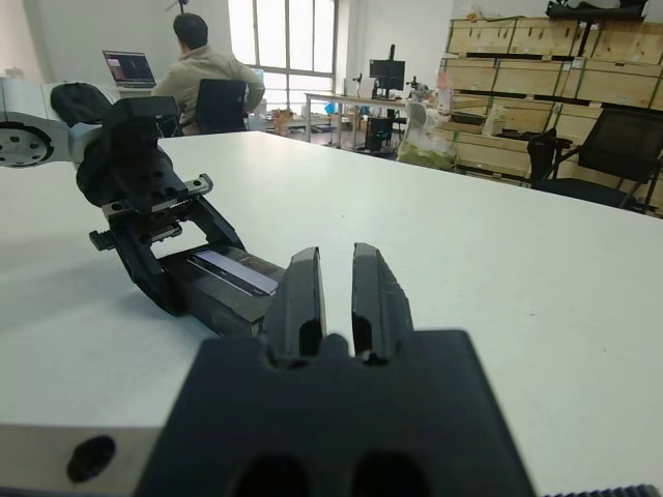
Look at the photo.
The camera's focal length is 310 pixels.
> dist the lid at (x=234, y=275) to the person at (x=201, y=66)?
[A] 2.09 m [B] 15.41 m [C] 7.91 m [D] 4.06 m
A
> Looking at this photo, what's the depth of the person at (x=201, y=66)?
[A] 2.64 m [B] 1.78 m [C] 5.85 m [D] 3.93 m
B
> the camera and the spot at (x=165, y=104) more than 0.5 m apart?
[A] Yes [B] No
B
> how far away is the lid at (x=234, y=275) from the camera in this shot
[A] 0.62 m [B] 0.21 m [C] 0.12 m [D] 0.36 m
B
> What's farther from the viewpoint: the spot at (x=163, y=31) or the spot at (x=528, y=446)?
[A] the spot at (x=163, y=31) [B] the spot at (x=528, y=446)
A
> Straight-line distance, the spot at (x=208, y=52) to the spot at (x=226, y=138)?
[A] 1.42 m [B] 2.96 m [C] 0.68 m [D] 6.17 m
A
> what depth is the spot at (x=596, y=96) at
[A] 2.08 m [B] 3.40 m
A
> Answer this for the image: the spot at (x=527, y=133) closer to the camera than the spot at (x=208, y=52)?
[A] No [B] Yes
A
